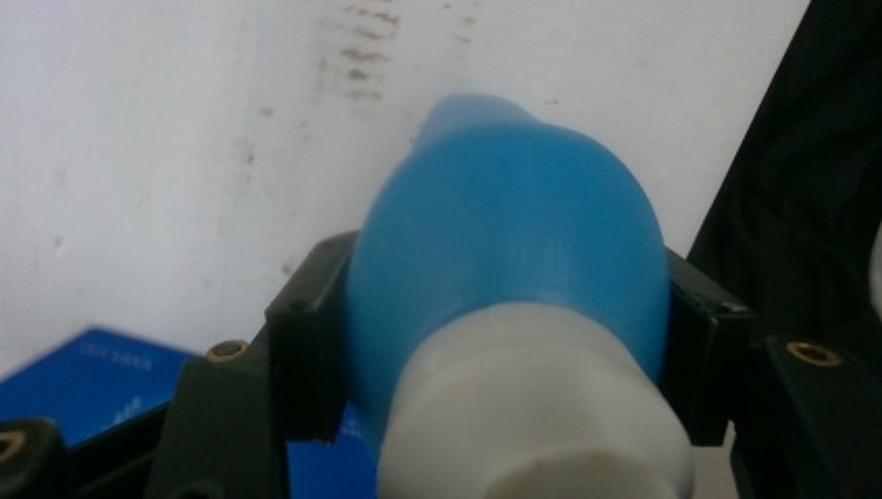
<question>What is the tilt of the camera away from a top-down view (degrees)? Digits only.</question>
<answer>18</answer>
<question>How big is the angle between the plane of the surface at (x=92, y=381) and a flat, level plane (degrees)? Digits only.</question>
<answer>90</answer>
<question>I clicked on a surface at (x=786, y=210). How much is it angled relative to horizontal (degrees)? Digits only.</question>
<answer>39</answer>
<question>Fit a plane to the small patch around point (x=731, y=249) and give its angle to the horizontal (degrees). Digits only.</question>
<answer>25</answer>
